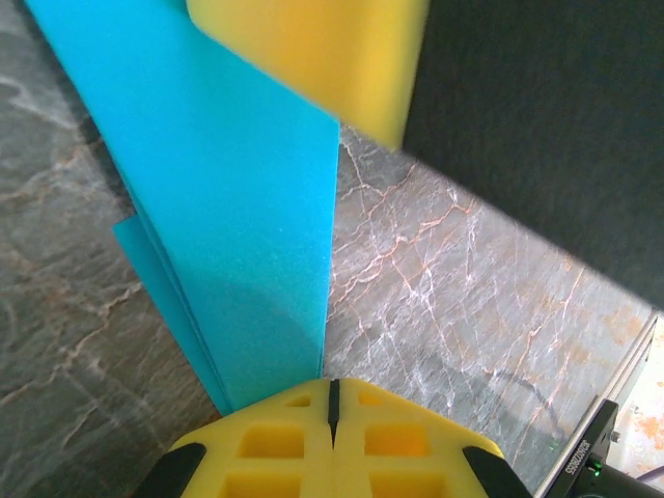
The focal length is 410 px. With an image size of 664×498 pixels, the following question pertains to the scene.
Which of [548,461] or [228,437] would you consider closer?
[228,437]

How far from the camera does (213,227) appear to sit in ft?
0.212

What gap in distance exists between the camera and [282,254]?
2.93 inches

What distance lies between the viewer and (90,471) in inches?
2.41

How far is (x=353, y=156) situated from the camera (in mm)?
84

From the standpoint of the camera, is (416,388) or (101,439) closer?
(101,439)

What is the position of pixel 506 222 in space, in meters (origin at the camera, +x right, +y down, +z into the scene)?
(0.064, -0.010, 0.144)

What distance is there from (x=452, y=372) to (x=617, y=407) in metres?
0.349

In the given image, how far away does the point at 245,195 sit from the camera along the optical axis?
0.067 metres

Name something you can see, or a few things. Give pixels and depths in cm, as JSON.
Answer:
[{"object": "worktop", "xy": [445, 292], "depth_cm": 12.4}, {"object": "folded cyan paper", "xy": [238, 239], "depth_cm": 6.8}]

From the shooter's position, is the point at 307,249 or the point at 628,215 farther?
the point at 307,249

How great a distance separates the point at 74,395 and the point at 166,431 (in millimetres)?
17

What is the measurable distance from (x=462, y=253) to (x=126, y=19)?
106 millimetres

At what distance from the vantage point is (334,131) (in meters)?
0.075

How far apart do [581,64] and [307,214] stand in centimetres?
5.1

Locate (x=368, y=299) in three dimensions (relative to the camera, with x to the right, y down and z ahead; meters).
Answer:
(0.010, 0.012, 0.099)

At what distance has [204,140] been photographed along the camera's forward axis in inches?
2.37

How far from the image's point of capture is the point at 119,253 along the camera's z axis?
2.26 inches
